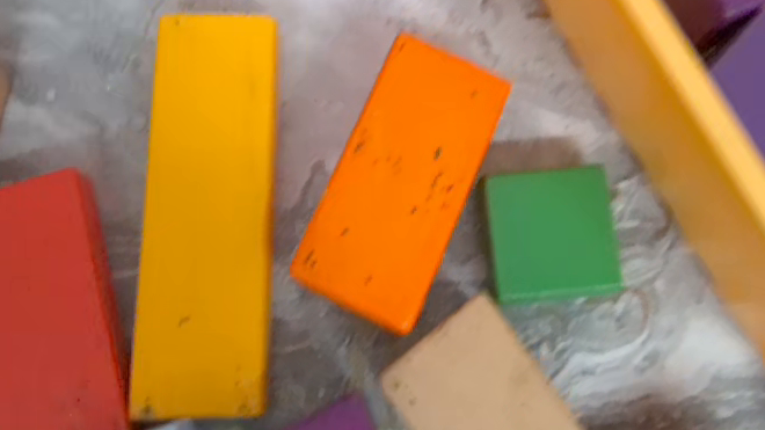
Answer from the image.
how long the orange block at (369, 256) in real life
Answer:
58 millimeters
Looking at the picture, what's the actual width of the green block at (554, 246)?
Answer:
30 millimeters
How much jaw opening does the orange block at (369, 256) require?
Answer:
29 millimeters
